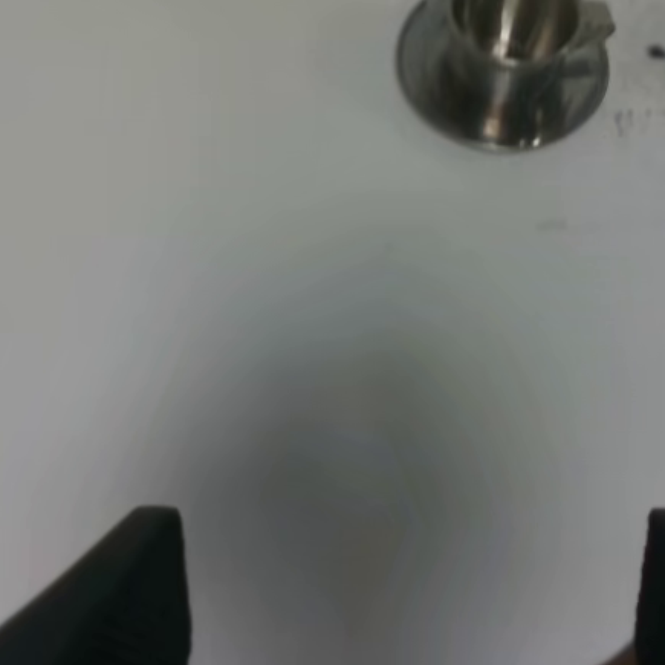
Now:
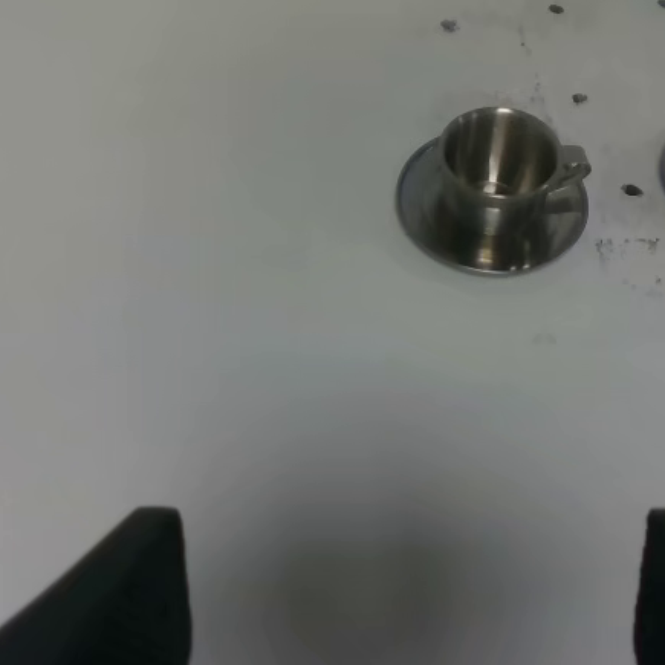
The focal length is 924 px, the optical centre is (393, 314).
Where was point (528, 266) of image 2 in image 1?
[539, 141]
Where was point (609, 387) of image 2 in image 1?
[621, 278]
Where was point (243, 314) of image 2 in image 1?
[226, 189]
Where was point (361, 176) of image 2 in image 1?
[356, 29]
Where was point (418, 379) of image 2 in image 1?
[417, 267]
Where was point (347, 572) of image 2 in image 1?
[341, 473]
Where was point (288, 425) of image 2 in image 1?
[277, 315]
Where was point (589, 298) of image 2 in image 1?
[604, 178]
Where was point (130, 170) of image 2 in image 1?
[95, 15]
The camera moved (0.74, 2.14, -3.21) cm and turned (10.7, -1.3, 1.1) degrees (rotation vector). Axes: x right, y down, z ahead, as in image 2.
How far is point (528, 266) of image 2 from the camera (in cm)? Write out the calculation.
In image 1: (539, 141)
Lens distortion: small
Corrected for the turn = (539, 141) rotated by (-10.7, 1.3, -1.1) degrees = (556, 312)
Parallax in y = 312 − 266 = 46 px
Pixels from centre = 312 − 314 = -2 px
Depth = (focal length × move down − pixels from centre × move ahead) / parallax = (924 × 2.14 − (-2) × (-3.21)) / 46 = (1977.36 − 6.42) / 46 = 1970.94 / 46 = 42.8 cm
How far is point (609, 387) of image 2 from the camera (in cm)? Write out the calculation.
In image 1: (621, 278)
Lens distortion: small
Corrected for the turn = (621, 278) rotated by (-10.7, 1.3, -1.1) degrees = (647, 447)
Parallax in y = 447 − 387 = 60 px
Pixels from centre = 447 − 314 = 133 px
Depth = (focal length × move down − pixels from centre × move ahead) / parallax = (924 × 2.14 − 133 × (-3.21)) / 60 = (1977.36 − (-426.93)) / 60 = 2404.29 / 60 = 40.1 cm
